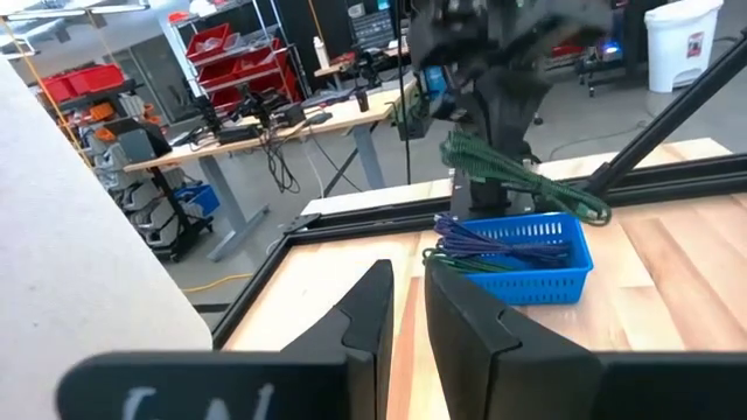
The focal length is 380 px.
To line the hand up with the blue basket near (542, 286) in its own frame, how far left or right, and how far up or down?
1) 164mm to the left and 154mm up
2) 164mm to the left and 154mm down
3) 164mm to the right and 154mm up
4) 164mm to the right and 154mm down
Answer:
4)
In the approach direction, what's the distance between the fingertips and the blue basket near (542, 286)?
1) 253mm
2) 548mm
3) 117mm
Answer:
1)
